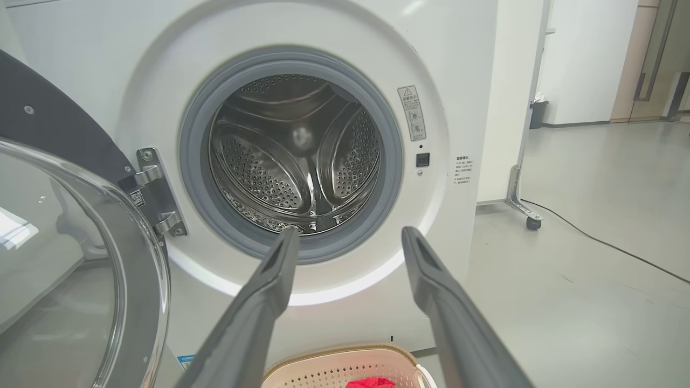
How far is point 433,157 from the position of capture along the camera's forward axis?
367 mm

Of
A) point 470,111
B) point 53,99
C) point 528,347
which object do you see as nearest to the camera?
point 53,99

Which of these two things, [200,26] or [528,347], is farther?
[528,347]

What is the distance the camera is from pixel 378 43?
30.0 cm

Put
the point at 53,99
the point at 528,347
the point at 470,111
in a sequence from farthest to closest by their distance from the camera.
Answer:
the point at 528,347 > the point at 470,111 > the point at 53,99

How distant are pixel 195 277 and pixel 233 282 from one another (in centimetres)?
5.8

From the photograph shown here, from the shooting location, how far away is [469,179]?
39.5 cm

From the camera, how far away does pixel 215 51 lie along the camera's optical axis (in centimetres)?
28.3

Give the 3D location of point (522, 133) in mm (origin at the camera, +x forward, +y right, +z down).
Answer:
(1014, 694, -214)

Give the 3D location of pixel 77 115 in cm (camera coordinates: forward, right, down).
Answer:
(24.9, -26.6, -7.2)

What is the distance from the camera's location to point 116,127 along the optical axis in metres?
0.30

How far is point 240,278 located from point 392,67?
0.38 m

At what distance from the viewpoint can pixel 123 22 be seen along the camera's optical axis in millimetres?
249

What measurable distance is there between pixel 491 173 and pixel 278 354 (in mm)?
1012

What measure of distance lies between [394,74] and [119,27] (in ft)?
0.97

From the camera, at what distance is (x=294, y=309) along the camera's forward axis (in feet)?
1.40

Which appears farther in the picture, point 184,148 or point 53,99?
point 184,148

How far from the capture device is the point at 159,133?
32.9cm

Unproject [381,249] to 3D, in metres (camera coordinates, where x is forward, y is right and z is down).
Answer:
(0.425, 0.060, 0.100)

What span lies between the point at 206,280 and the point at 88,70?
303 mm

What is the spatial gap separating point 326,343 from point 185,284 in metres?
0.26

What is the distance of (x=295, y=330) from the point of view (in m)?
0.45

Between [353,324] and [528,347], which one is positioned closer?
[353,324]
